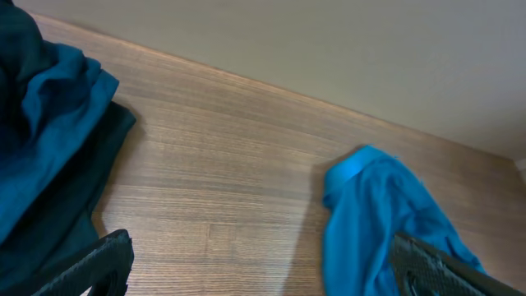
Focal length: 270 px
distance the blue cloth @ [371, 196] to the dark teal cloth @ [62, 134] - 43.6 centimetres.
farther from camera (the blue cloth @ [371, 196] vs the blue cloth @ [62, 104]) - The blue cloth @ [371, 196].
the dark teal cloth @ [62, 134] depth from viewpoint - 24.8 centimetres.
